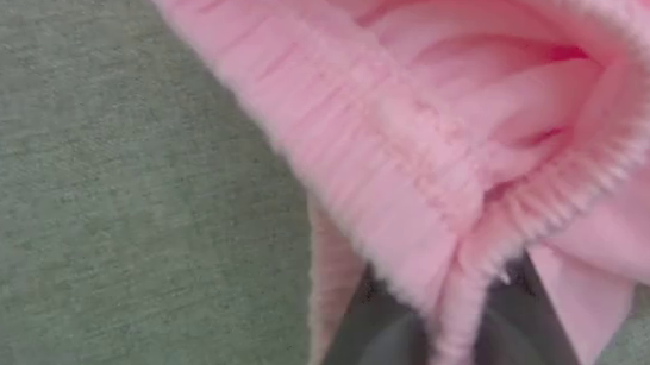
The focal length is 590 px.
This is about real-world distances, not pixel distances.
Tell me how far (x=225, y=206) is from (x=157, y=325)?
0.094 feet

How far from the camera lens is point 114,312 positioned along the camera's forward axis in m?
0.132

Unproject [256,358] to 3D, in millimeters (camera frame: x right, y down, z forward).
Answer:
(-15, 39, 135)

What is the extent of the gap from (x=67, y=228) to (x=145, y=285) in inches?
0.78

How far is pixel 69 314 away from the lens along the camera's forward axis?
0.131 meters

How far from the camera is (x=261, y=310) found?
0.449ft

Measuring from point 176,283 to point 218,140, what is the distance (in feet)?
0.108

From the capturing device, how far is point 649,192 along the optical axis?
0.119m

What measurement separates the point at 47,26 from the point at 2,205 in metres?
0.040

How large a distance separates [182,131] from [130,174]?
1.4 centimetres

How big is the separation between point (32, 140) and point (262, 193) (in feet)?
0.158

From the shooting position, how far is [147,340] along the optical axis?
0.132 m

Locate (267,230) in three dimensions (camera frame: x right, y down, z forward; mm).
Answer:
(-13, 11, 140)

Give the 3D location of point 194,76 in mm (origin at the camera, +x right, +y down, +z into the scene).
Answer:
(-30, -25, 142)

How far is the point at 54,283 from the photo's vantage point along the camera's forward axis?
13.1 cm

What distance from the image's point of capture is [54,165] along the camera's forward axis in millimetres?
134

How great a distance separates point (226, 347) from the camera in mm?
135

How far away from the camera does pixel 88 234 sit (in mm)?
133
